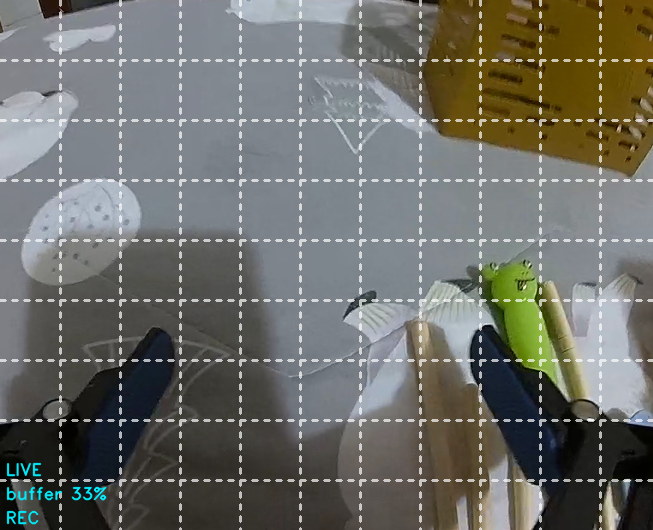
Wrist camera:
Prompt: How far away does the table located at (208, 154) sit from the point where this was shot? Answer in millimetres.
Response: Around 169 millimetres.

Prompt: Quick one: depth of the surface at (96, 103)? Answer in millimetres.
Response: Its depth is about 186 millimetres.

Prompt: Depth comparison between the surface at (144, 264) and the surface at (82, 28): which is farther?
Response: The surface at (82, 28) is deeper.

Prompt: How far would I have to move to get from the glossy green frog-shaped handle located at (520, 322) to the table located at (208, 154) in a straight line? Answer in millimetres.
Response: My estimate is 153 millimetres.

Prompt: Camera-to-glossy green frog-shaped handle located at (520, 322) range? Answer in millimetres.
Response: 128 millimetres.

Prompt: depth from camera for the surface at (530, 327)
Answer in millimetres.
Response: Maybe 126 millimetres.

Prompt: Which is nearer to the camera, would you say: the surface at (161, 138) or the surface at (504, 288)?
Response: The surface at (504, 288) is nearer.

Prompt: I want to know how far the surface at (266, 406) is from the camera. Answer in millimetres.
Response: 115 millimetres from the camera.

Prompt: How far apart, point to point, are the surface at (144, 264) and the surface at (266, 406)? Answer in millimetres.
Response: approx 72 millimetres

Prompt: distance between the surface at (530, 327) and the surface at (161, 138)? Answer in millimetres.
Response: Around 187 millimetres, point to point.

